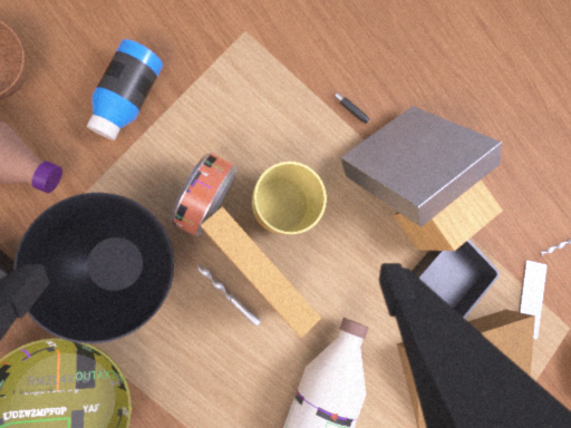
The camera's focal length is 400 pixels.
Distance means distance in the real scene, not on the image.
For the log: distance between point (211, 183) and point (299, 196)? 131 millimeters.
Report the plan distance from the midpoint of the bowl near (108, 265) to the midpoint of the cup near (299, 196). 196 millimeters.
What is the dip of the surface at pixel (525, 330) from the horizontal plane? 24 degrees.
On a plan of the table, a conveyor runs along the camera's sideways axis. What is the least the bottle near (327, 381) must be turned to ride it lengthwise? 68 degrees.
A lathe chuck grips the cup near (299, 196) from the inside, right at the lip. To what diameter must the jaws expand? 71 millimeters.
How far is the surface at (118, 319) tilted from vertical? 32 degrees.
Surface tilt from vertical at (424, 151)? 43 degrees.
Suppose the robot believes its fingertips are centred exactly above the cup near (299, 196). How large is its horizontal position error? 95 millimeters.
